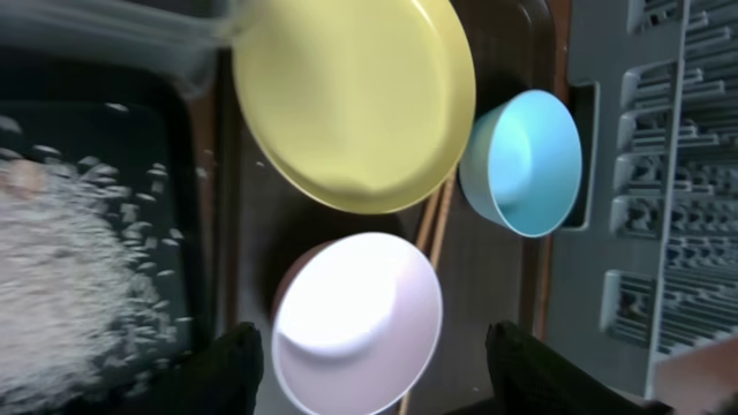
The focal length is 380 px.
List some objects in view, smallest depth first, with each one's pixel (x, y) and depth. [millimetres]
clear plastic container: [180, 40], 139 mm
black tray: [130, 120], 203 mm
yellow plate: [363, 106], 272 mm
white bowl: [358, 321], 279 mm
wooden chopsticks: [430, 236], 312 mm
gray plastic dish rack: [646, 276], 322 mm
light blue cup: [521, 163], 356 mm

